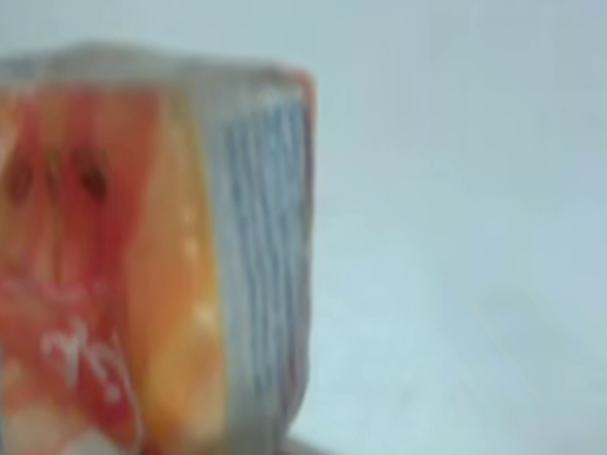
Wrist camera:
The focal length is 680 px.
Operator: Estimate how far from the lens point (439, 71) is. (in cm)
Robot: 26.3 cm
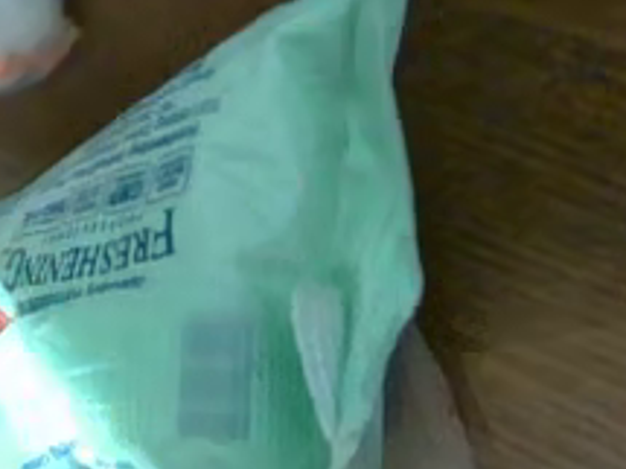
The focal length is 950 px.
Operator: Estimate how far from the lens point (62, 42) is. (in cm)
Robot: 11.3 cm
